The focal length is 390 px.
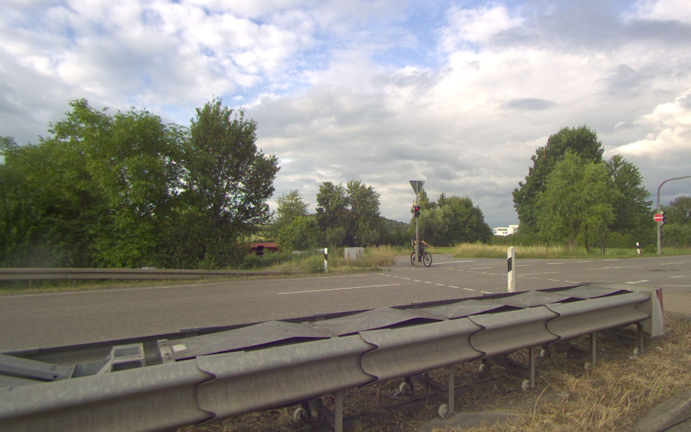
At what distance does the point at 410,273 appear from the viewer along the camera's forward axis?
1436 cm

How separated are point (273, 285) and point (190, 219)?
26.6ft

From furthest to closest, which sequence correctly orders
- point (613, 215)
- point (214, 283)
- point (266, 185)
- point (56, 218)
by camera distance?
1. point (613, 215)
2. point (266, 185)
3. point (56, 218)
4. point (214, 283)

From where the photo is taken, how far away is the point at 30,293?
33.9 ft

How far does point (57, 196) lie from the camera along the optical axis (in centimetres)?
1506

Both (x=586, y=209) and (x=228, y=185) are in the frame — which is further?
(x=586, y=209)

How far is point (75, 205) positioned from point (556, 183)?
33.2 meters

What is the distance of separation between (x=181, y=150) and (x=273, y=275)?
6202 mm

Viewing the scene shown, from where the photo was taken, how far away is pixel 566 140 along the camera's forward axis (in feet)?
126

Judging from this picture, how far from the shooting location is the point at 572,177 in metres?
33.9

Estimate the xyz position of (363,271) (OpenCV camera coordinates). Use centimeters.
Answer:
(72, 215, 1575)

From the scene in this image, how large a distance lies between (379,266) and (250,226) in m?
6.18

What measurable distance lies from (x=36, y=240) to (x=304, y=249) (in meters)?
18.5

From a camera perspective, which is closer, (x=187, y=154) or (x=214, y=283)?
(x=214, y=283)

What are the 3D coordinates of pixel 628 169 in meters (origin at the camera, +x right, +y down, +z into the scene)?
(26.60, -4.16, 36.42)

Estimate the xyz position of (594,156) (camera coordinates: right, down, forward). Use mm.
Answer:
(24913, -5683, 38739)

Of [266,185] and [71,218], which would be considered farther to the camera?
[266,185]

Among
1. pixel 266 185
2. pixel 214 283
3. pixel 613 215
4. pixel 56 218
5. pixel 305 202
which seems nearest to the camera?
pixel 214 283

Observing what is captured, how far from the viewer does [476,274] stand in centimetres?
1394

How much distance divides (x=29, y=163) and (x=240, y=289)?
40.6 ft

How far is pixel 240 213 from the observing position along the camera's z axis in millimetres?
17923

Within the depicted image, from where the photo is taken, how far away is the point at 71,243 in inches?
585

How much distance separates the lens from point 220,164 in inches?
657
